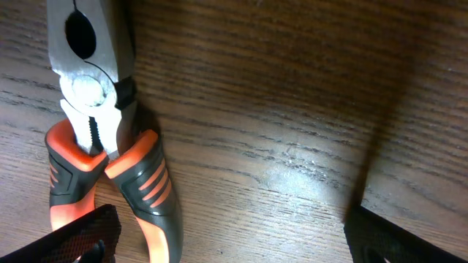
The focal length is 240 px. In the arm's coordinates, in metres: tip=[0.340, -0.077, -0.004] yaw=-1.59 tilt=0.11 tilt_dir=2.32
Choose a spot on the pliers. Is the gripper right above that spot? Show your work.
Pliers: pixel (95, 148)
Where the gripper would land: (232, 204)
Offset right in the image ≈ -0.044 m
Offset up in the image ≈ 0.034 m
Image right, in the arm's axes = (cos(yaw), sin(yaw)) = (cos(-1.59), sin(-1.59)) = (-0.019, -1.000)
Image up, in the arm's axes = (-sin(yaw), cos(yaw)) = (1.000, -0.019)
Move = offset right × image right + offset up × image up = -0.044 × (-0.019, -1.000) + 0.034 × (1.000, -0.019) = (0.035, 0.043) m
Goal = tip + move = (0.340, -0.077) + (0.035, 0.043) = (0.375, -0.034) m
Distance to move = √(0.035² + 0.043²) = 0.055 m
Lined up (within 0.02 m)? 0.055 ≥ 0.02, so no
